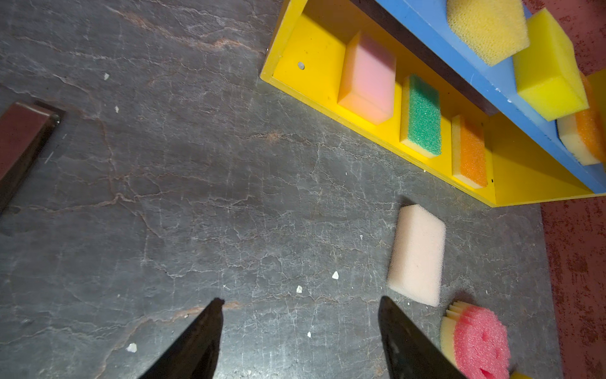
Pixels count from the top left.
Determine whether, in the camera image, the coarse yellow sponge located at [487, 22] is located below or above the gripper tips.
above
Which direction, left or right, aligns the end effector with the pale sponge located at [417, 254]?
right
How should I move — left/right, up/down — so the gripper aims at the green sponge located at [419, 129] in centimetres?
18.6 cm to the right / 1.6 cm up
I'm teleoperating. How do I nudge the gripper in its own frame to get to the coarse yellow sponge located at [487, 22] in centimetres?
15.1 cm to the right / 12.2 cm up / 14.4 cm forward
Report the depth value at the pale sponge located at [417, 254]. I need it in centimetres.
28.1 cm
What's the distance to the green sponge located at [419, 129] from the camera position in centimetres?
32.6 cm
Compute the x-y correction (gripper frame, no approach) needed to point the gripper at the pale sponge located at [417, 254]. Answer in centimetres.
15.7 cm to the right / 11.1 cm down
